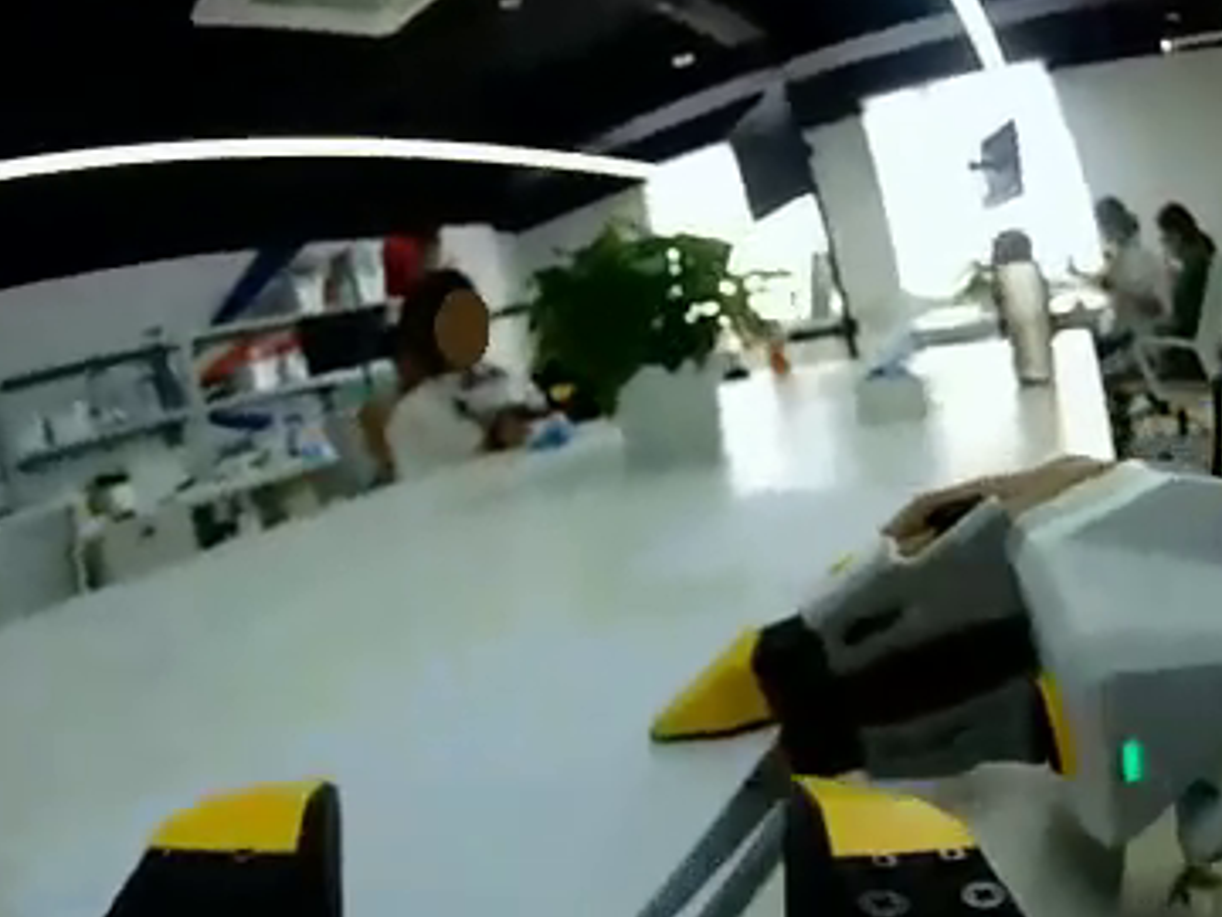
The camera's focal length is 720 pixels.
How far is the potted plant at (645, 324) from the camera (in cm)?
93.2
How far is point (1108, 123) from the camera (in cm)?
371.4
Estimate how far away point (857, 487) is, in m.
0.601
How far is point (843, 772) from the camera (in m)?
0.196
